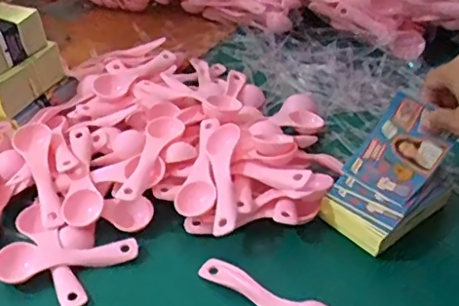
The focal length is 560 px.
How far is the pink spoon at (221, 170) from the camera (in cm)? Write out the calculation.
Edges: (223, 124), (219, 236)
Actual size across the line of sight ≈ 9.7 cm
Size in the image = √((223 − 219)² + (236 − 124)²) = 112 px
Distance from the camera = focal length × actual size ÷ size in the image = 560 × 9.7 ÷ 112 = 48.5 cm
